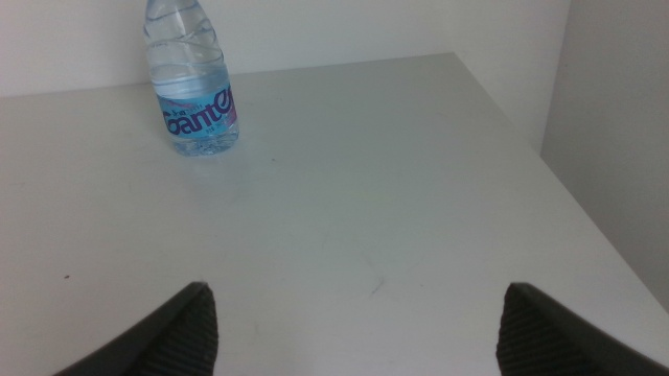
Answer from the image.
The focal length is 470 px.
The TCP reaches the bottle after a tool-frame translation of 5.3in left, 1.6in up and 12.5in forward.
